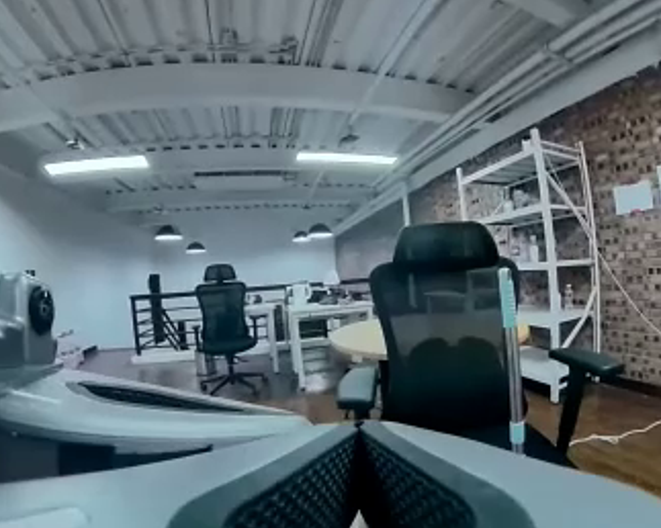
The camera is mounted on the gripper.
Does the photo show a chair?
yes
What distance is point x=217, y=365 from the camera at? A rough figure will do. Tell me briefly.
About 3.8 metres.
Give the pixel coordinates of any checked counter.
The camera can't see the checked counter from here.
